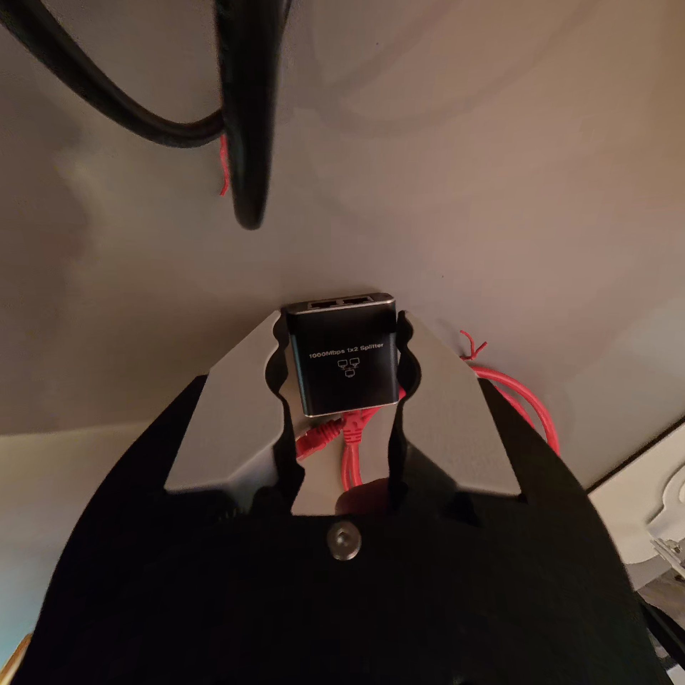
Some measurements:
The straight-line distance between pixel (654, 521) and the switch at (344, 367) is 35.4 centimeters.
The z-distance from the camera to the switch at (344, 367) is 14.6 centimeters.
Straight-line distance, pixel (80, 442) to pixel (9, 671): 13.9 centimeters.
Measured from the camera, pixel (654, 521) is 27.0 centimeters away.
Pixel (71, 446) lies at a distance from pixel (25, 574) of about 13.0 centimeters.
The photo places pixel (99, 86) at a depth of 5.3 centimeters.
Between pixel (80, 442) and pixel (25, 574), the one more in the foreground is pixel (80, 442).
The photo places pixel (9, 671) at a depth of 16.7 centimeters.
